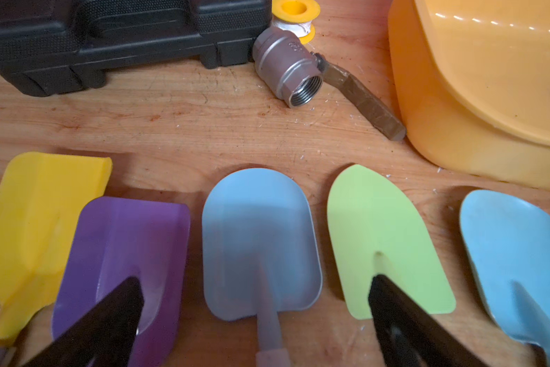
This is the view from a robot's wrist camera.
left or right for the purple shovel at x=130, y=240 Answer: Left.
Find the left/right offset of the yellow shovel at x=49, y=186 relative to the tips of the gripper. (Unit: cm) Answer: Left 13.9 cm.
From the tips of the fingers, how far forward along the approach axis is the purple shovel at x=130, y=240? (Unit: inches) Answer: About 1.6 in.
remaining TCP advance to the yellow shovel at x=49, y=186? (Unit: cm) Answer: About 7.0 cm.
